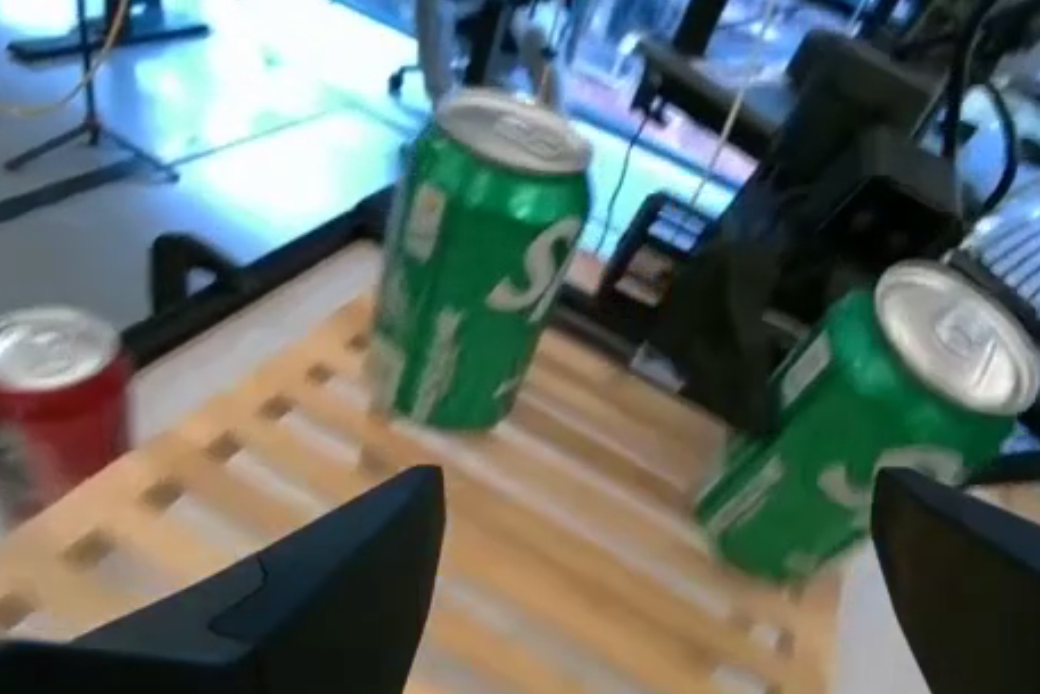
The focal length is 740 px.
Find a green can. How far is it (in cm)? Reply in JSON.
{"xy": [488, 210], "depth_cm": 22.9}
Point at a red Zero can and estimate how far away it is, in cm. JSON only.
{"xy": [48, 367], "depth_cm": 32.0}
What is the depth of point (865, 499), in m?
0.228
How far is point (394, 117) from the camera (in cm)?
284.4
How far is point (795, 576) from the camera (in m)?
0.263
